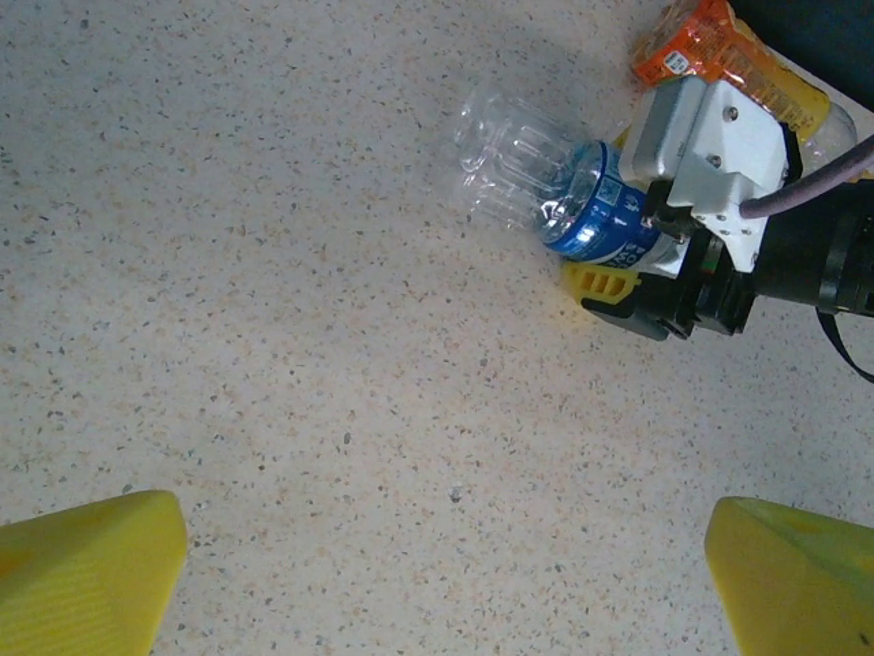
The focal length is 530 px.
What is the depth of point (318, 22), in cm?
29.7
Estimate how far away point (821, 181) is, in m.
0.18
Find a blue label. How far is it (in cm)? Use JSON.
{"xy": [608, 235], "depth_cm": 27.9}
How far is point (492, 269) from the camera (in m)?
0.31
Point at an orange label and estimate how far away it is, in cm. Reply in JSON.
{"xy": [699, 40], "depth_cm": 33.8}
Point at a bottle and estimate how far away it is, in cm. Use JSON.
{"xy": [536, 174], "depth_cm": 33.3}
